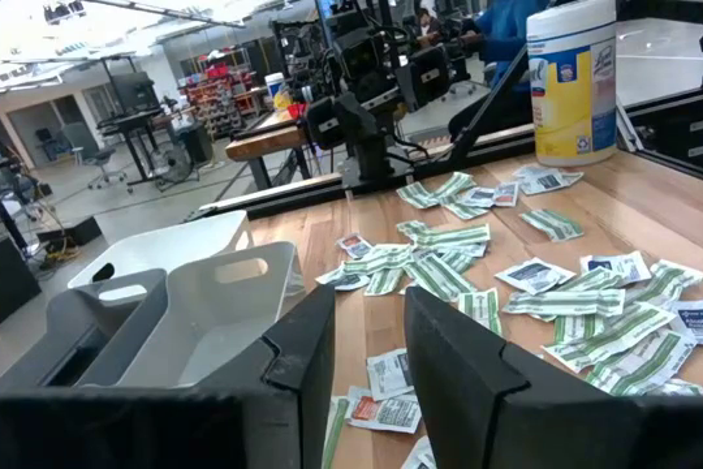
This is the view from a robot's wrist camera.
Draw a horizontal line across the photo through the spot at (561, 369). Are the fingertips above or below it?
Above.
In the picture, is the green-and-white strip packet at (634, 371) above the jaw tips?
No.
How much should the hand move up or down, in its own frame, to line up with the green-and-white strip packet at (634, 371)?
12.3 cm down.
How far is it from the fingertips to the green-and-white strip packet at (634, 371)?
26.2 cm.
